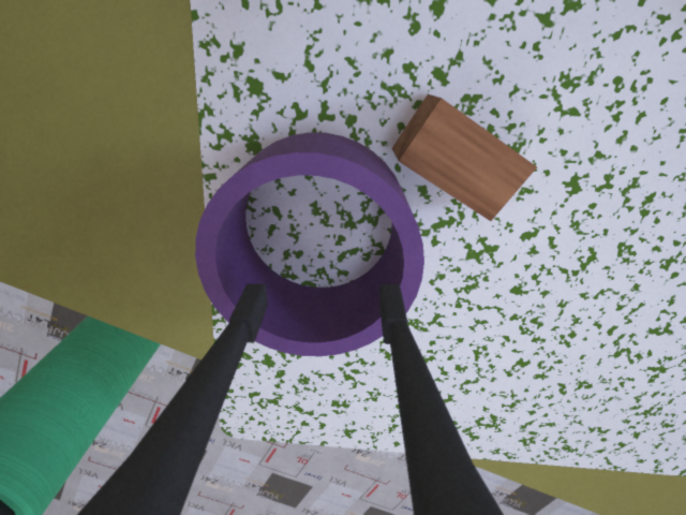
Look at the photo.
Comparing how far pixel (232, 146) and the block @ (461, 157) are from the camera, the farther is pixel (232, 146).
Measured from the camera, the closer of pixel (321, 168) and pixel (626, 440) is pixel (321, 168).
Weighing pixel (669, 188) against pixel (610, 323) for camera distance, the nearer is pixel (669, 188).
Pixel (445, 364) appears at a camera distance of 233 millimetres.
Along the camera's viewing axis, pixel (51, 172) is 183 millimetres out.
